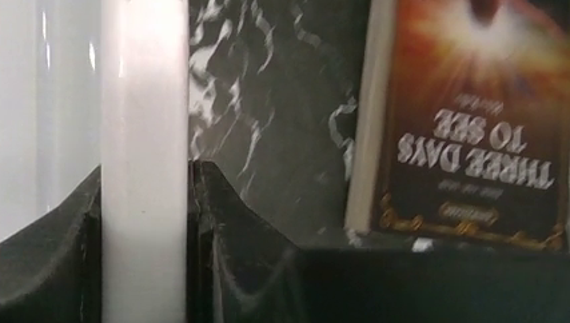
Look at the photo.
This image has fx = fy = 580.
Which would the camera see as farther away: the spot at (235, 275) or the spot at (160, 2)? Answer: The spot at (160, 2).
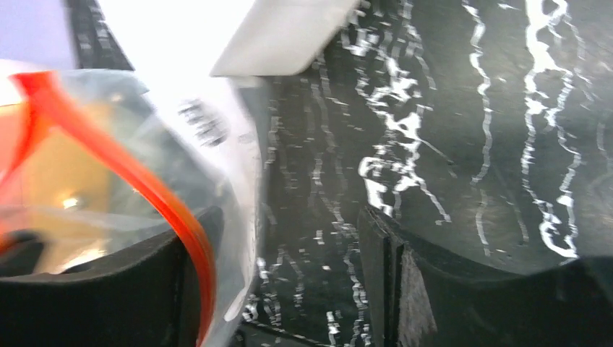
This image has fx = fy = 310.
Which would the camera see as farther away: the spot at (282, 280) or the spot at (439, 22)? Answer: The spot at (282, 280).
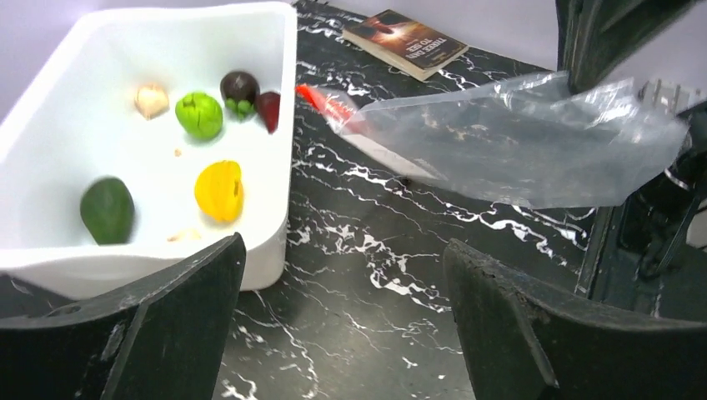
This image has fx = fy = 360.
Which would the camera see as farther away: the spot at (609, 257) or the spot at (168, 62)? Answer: The spot at (168, 62).
